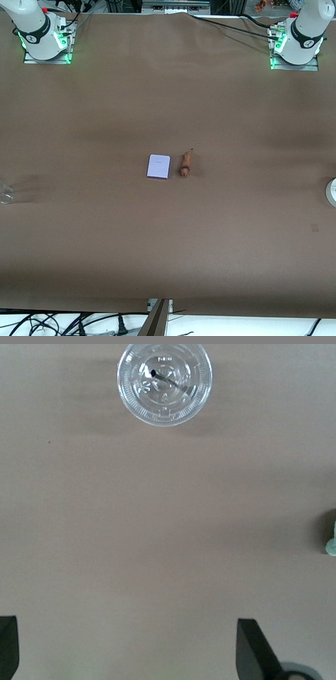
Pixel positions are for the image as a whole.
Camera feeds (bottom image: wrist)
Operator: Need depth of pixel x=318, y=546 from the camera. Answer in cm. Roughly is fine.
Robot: About 62 centimeters.
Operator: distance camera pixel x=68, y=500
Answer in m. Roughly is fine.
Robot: 0.56 meters from the camera.
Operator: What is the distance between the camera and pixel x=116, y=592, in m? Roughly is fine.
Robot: Estimated at 0.62 meters.
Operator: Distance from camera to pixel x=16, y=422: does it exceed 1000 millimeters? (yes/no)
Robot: no
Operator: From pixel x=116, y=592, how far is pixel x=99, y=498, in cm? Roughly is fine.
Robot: Somewhere around 17 centimeters.
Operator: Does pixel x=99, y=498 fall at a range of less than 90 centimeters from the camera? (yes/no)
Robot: yes
